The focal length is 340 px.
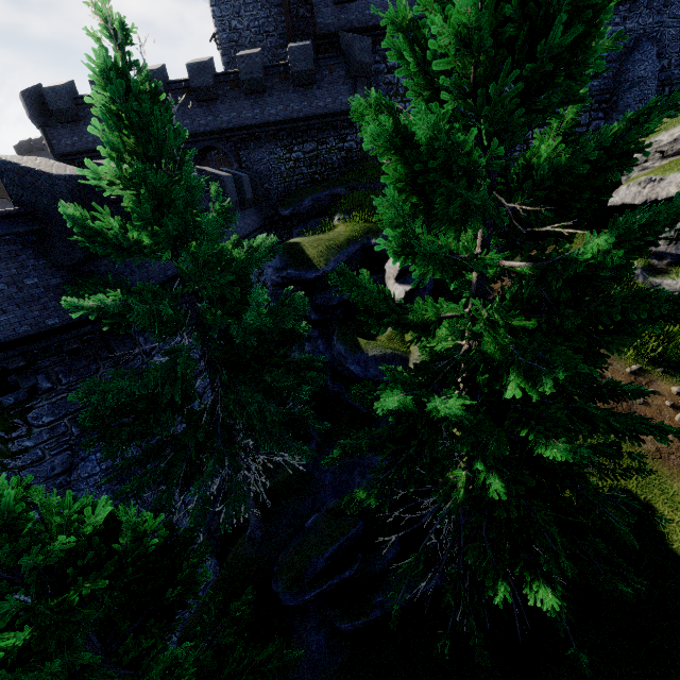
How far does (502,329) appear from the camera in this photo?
4199 millimetres

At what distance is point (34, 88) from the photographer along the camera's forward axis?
20.8 m

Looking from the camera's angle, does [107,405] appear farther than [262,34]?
No

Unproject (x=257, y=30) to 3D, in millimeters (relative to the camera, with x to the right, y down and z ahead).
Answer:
(-5627, -21165, 23234)

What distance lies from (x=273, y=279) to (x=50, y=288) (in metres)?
8.90

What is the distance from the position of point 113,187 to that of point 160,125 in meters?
1.44

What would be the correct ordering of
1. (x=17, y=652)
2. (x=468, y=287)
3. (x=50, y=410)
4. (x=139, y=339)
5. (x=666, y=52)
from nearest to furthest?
(x=17, y=652)
(x=468, y=287)
(x=50, y=410)
(x=139, y=339)
(x=666, y=52)

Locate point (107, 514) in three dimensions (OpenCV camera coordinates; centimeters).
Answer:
(-318, 240, 466)

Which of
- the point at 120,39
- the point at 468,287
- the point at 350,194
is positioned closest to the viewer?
the point at 468,287

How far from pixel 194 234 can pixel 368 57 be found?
66.1 ft

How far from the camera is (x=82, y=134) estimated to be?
21797 mm

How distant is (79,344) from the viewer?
850cm

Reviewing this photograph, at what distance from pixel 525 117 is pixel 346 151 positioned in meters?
21.3

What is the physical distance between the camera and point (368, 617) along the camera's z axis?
8133mm

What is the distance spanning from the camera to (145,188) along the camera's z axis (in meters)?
5.73

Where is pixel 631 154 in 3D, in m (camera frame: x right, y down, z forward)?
(2.98, -1.89, 3.47)

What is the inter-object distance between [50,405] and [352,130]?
2139cm

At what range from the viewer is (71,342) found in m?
8.37

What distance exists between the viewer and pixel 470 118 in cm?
394

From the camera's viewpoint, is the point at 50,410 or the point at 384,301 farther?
the point at 50,410

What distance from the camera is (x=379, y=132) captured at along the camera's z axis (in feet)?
10.0

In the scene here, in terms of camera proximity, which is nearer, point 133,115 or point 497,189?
point 497,189

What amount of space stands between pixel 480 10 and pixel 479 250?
240 centimetres
